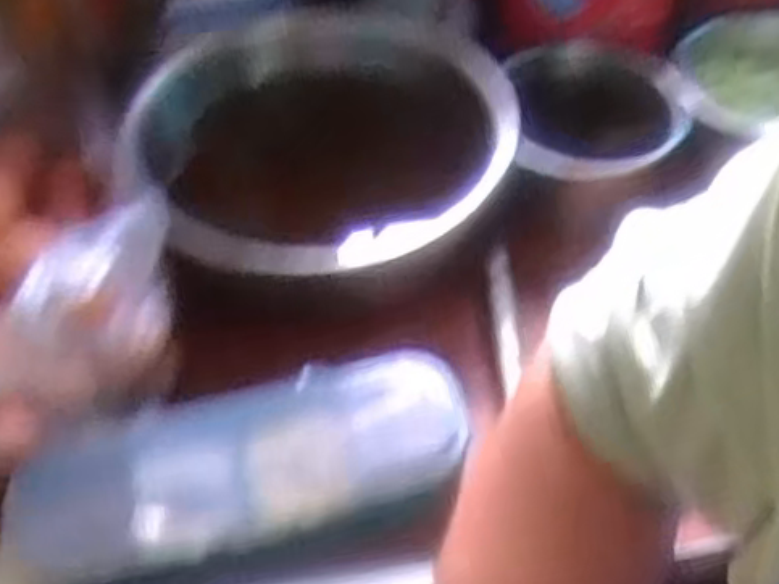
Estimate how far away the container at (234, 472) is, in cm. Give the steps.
Edges: (0, 534), (469, 413)
Actual size: about 28.6 cm
Size in pixels = sqrt((469 - 0)^2 + (534 - 413)^2) = 484 px
Focal length: about 1020 px
Depth = focal length * actual size / size in pixels = 1020 * 28.6 / 484 = 60.3 cm
